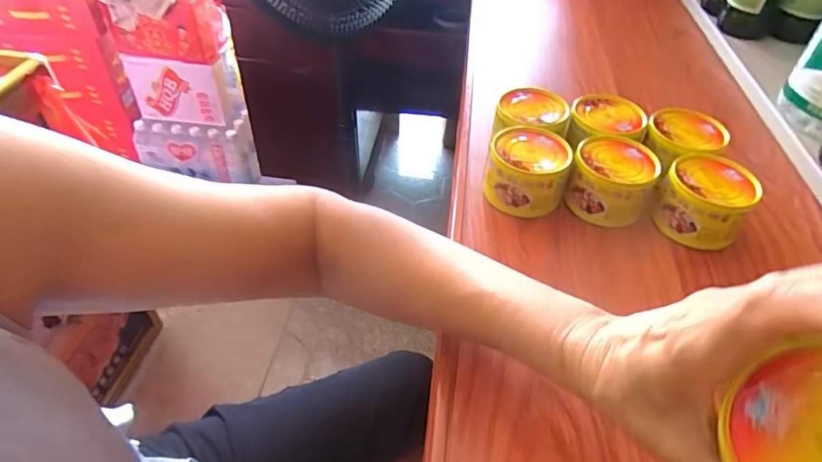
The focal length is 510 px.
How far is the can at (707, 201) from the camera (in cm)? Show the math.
Edges: (727, 158), (685, 246)
Physical size ≈ 8.6 cm
Size in pixels = √((727 − 685)² + (246 − 158)²) = 98 px
Depth = focal length × physical size / size in pixels = 510 × 8.6 / 98 = 44.8 cm
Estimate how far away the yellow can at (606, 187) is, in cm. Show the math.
Edges: (567, 182), (657, 181)
Physical size ≈ 8.2 cm
Size in pixels = √((657 − 567)² + (182 − 181)²) = 90 px
Depth = focal length × physical size / size in pixels = 510 × 8.2 / 90 = 46.5 cm
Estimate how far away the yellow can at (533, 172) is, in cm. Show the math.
Edges: (528, 126), (528, 218)
Physical size ≈ 8.4 cm
Size in pixels = 218 − 126 = 92 px
Depth = focal length × physical size / size in pixels = 510 × 8.4 / 92 = 46.6 cm
